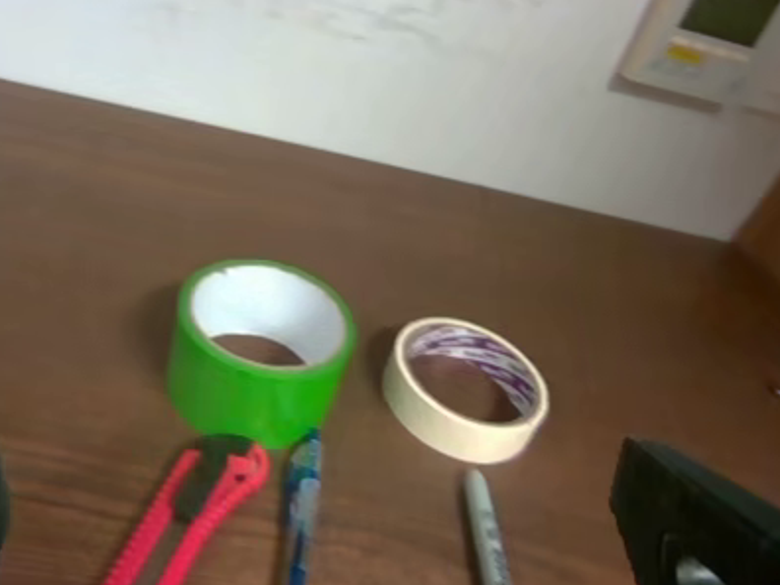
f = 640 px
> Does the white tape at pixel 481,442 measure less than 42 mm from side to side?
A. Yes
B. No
B. No
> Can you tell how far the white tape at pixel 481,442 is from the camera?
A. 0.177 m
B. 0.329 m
B. 0.329 m
